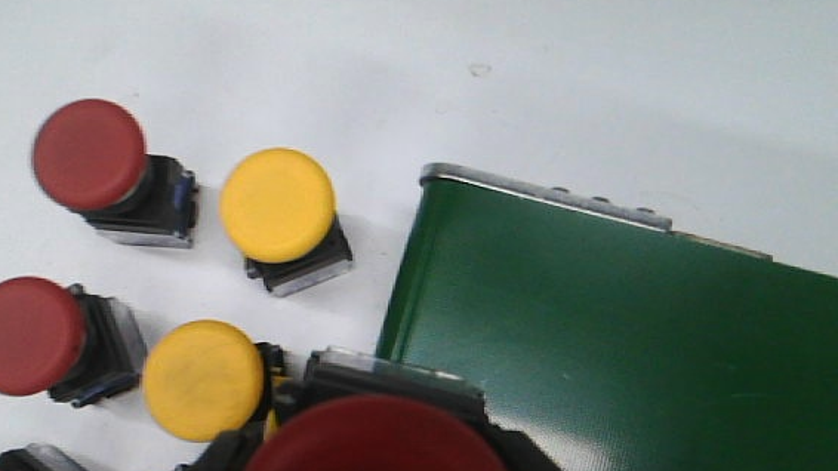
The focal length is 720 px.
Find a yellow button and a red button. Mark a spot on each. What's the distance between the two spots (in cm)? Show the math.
Yellow button: at (277, 200), depth ≈ 23.6 cm
Red button: at (89, 156), depth ≈ 24.2 cm
Gap in the image plane ≈ 6.4 cm
Depth gap = 24.2 − 23.6 = 0.6 cm
Total distance = √(gap in the image plane² + depth gap²) = √(6.4² + 0.6²) = 6.4 cm
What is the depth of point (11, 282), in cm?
23.6
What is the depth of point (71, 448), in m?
0.301
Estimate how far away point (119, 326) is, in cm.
28.3
